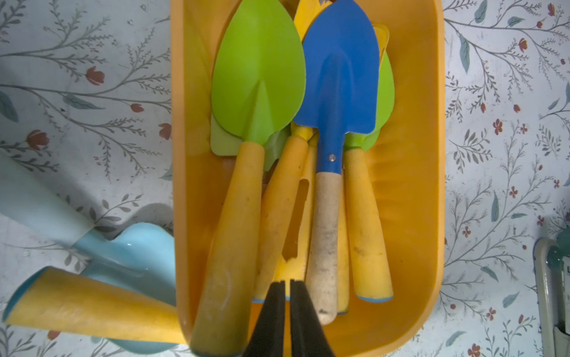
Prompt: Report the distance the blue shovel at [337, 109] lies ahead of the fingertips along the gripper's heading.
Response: around 3.3 in

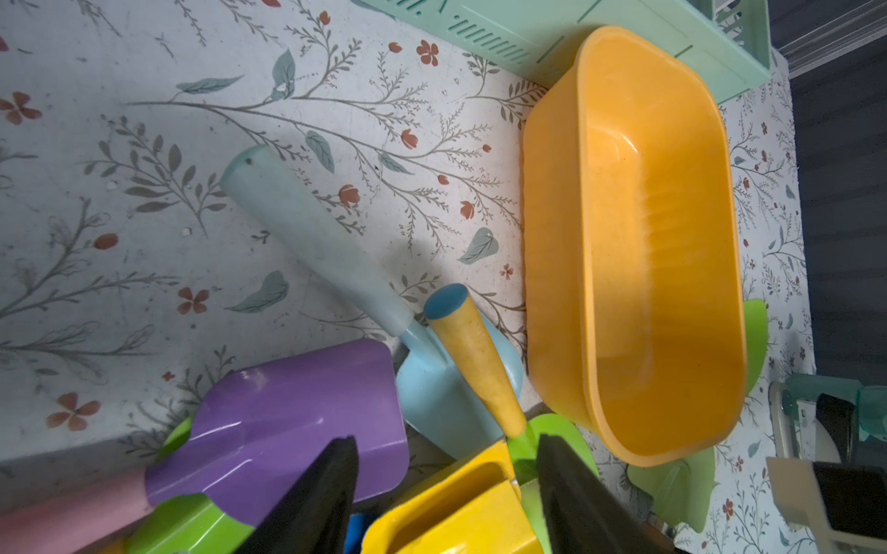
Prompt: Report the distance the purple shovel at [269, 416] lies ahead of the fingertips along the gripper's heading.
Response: around 1.2 in

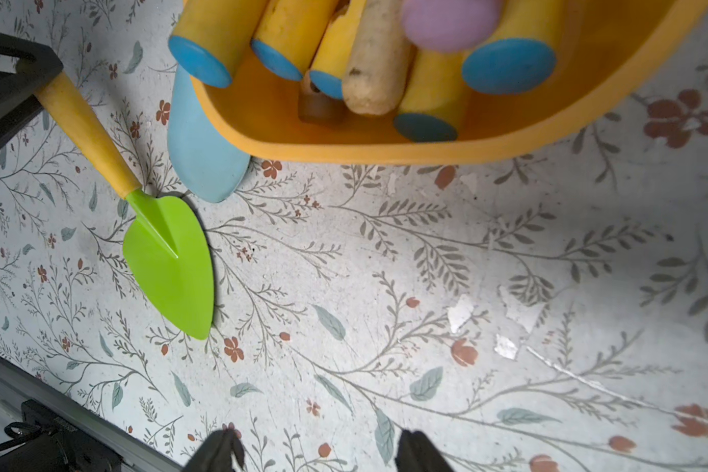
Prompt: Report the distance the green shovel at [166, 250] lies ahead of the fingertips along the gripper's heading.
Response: around 6.9 in

